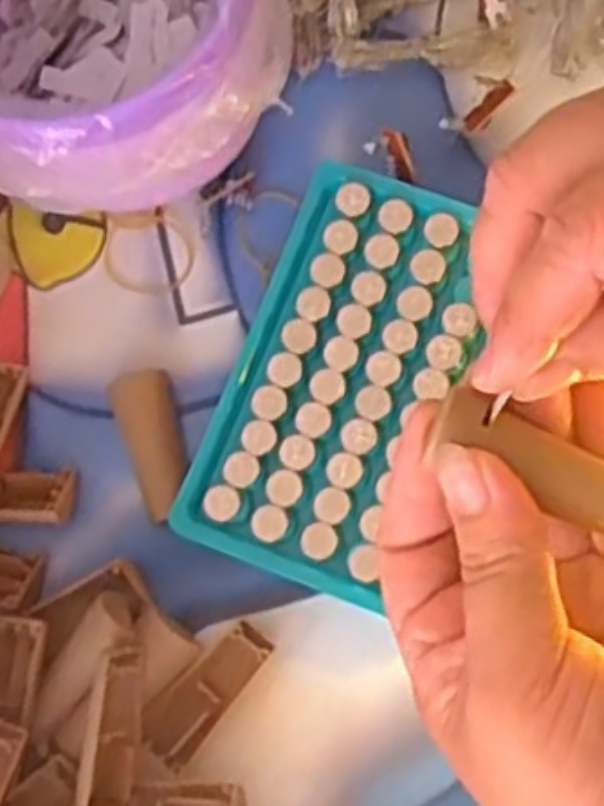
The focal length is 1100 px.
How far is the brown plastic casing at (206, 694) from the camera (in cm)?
34.5
